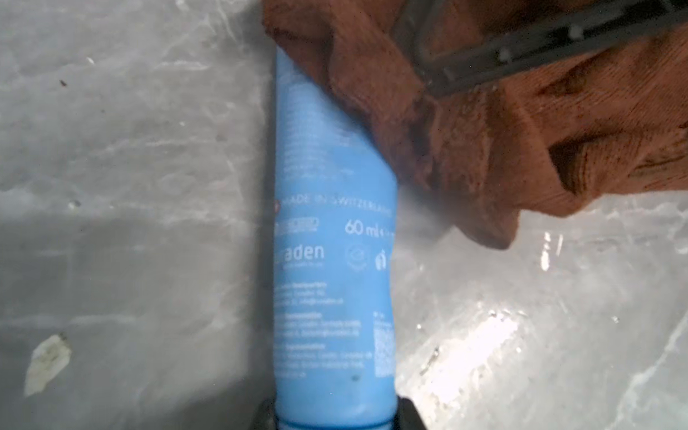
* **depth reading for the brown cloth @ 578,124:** 11.6 cm
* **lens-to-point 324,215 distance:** 9.2 cm
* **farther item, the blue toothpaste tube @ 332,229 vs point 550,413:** Point 550,413
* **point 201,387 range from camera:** 9.8 cm
